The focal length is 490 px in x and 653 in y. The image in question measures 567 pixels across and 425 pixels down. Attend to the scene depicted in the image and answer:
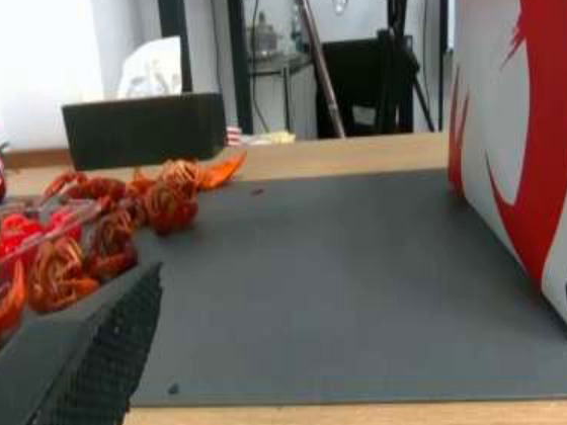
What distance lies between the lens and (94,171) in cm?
79.9

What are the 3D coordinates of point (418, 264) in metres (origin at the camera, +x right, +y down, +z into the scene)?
(0.095, 0.027, 0.335)

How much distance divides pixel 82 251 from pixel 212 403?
19.7 cm

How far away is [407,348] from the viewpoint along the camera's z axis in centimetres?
24.6

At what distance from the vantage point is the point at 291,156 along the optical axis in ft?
2.393

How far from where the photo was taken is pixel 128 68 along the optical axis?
0.828m

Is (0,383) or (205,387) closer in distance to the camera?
(0,383)

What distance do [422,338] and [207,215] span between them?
0.987 ft

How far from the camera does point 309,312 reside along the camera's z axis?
0.296 metres

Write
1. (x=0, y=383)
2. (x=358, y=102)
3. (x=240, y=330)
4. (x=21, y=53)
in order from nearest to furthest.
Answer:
(x=0, y=383), (x=240, y=330), (x=21, y=53), (x=358, y=102)

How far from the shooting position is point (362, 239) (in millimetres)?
391

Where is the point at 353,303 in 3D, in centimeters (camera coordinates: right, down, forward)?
(4.4, 4.2, 29.9)

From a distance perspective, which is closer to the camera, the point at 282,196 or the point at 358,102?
the point at 282,196

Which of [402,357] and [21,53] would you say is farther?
[21,53]

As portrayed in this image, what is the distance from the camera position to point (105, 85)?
0.902 metres

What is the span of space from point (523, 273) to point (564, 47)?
113mm

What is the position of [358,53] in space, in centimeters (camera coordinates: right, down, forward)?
(40.4, -62.9, 258.9)

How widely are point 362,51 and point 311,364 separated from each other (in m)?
2.459

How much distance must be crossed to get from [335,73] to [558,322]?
2545mm

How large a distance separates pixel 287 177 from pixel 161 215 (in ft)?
0.646

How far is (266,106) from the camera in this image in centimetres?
182.9

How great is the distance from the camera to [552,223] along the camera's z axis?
0.257 meters

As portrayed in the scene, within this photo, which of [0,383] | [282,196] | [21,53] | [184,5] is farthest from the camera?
[184,5]
